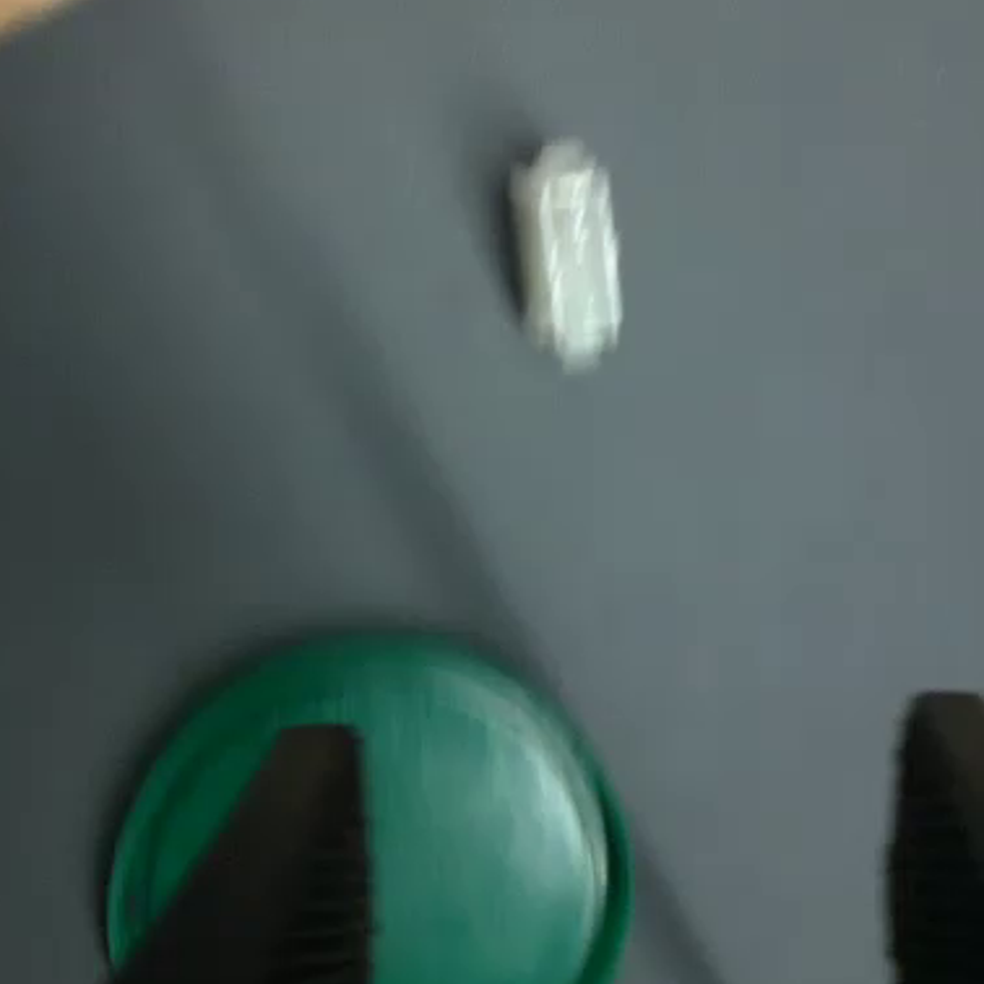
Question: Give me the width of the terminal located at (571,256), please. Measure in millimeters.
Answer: 16 millimeters

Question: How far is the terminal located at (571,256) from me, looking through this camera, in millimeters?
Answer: 252 millimeters

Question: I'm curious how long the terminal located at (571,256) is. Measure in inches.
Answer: 1.5 inches

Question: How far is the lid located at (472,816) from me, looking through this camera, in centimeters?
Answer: 26.9 centimeters

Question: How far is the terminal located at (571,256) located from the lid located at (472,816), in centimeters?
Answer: 9.7 centimeters

